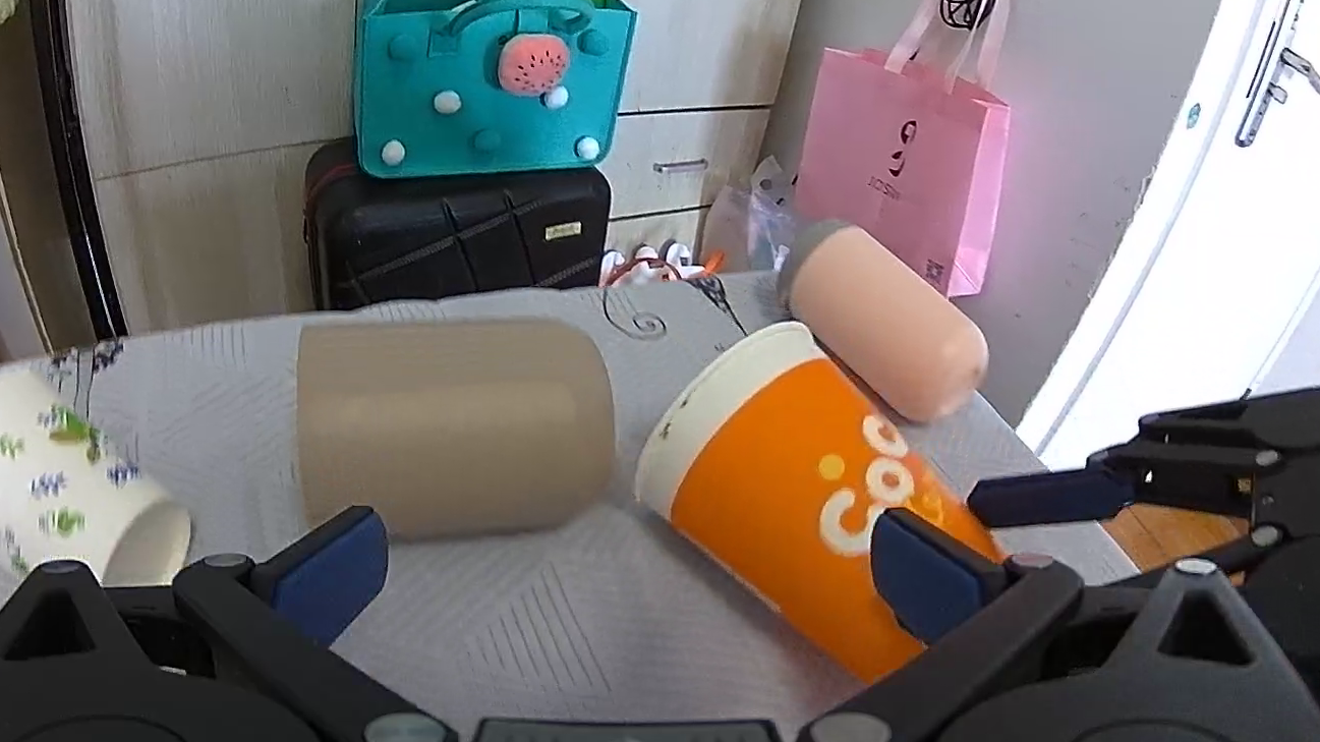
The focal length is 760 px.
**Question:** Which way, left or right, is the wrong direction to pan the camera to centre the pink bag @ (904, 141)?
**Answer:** left

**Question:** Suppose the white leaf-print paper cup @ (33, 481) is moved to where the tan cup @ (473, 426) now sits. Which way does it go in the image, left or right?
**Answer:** right

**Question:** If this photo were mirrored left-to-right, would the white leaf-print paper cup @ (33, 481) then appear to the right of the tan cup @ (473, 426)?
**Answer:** yes

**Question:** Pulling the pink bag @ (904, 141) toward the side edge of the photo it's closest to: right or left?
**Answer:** right

